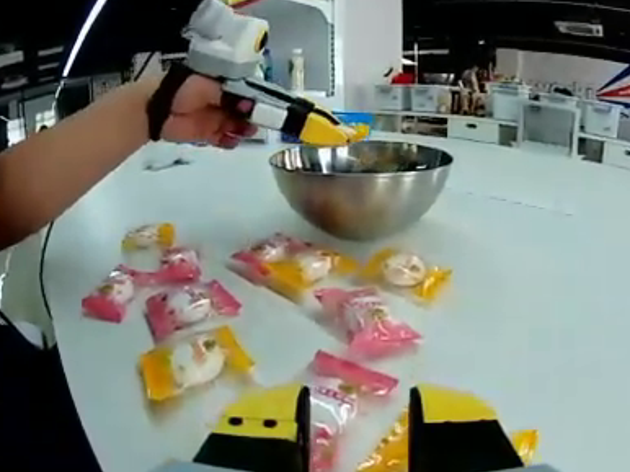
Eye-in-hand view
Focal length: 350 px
The width across the pink packet at (359, 311) works out to 35 millimetres.
The photo places the pink packet at (359, 311) at a depth of 227 millimetres.
From the lens, the bowl is about 294 millimetres away.
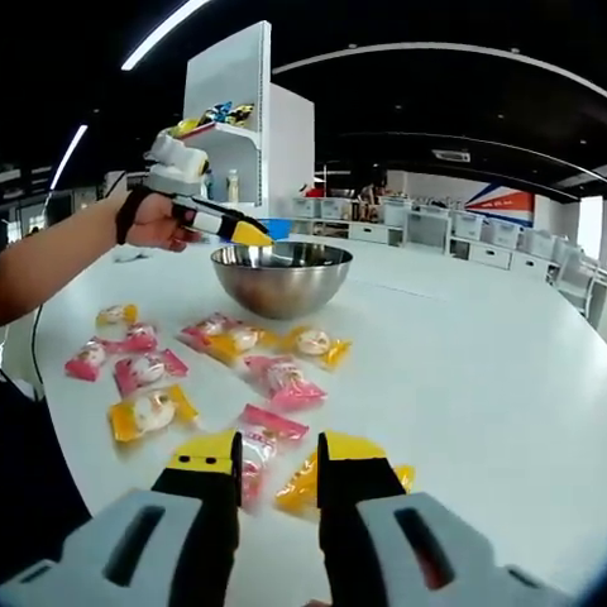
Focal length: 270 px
The photo places the steel bowl at (282, 281) at a depth of 297 millimetres.
From the lens, the pink packet at (290, 392) is about 212 millimetres away.
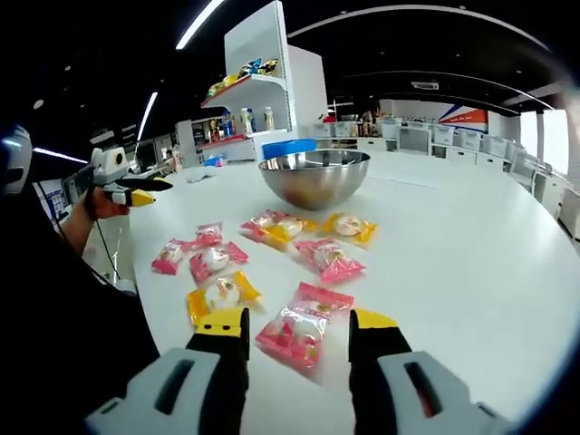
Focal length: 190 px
The photo places the blue bin at (299, 145) at a depth of 1016 millimetres.
From the lens, the steel bowl at (313, 180) is about 260 millimetres away.
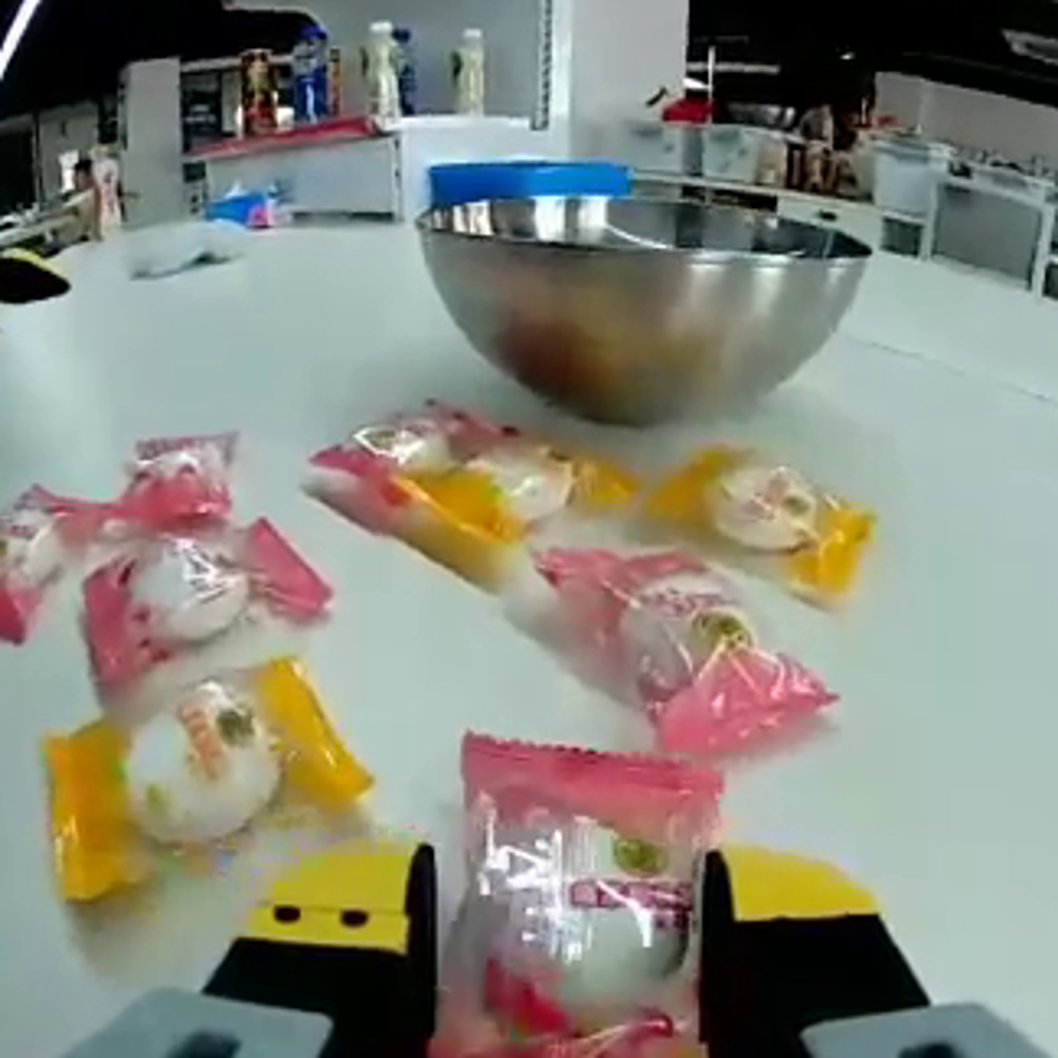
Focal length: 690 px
The photo places the steel bowl at (635, 311) at a depth of 220 millimetres.
From the lens, the pink packet at (654, 615) is about 166 millimetres away.
